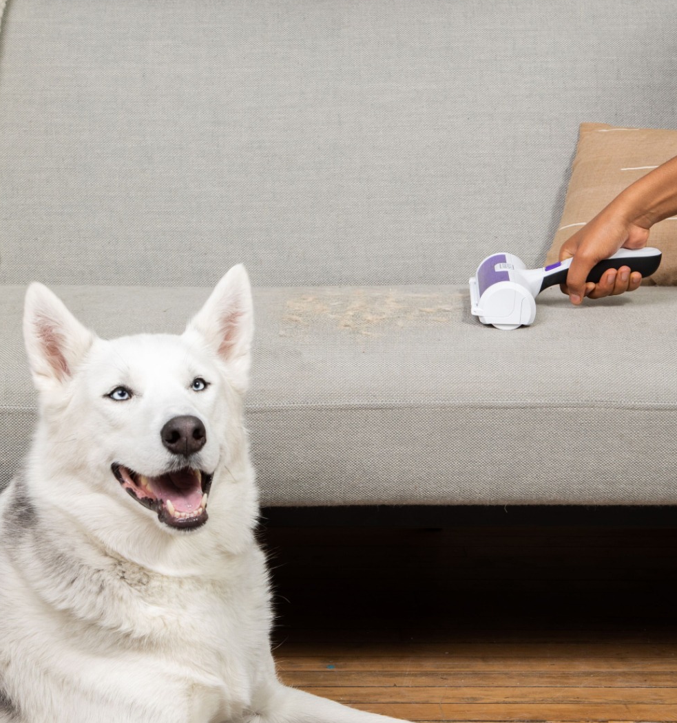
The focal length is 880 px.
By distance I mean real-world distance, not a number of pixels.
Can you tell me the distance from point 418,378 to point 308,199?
3.50 ft

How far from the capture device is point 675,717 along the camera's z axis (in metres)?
1.65

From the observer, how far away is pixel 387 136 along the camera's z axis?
102 inches

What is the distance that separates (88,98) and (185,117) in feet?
0.95

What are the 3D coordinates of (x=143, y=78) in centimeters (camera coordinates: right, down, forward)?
(-57, -83, 261)

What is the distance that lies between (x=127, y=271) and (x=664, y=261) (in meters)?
1.47

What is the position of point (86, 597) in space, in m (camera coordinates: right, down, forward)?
(-0.38, 0.36, 1.34)

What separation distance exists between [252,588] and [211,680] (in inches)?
8.0

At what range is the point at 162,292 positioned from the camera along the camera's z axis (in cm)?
216

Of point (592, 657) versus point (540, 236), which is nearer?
point (592, 657)

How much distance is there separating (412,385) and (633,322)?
1.64 ft

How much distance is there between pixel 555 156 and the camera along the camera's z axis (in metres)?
2.55

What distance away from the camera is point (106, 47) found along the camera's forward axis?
8.61 feet

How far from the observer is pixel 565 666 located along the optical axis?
1862 millimetres

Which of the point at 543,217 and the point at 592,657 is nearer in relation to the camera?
the point at 592,657

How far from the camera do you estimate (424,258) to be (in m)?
2.54

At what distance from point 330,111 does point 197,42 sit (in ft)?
1.47

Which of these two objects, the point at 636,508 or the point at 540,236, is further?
the point at 540,236

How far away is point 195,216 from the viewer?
2.56m

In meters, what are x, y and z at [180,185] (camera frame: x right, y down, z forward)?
(-0.46, -0.51, 2.57)

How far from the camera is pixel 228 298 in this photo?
154cm
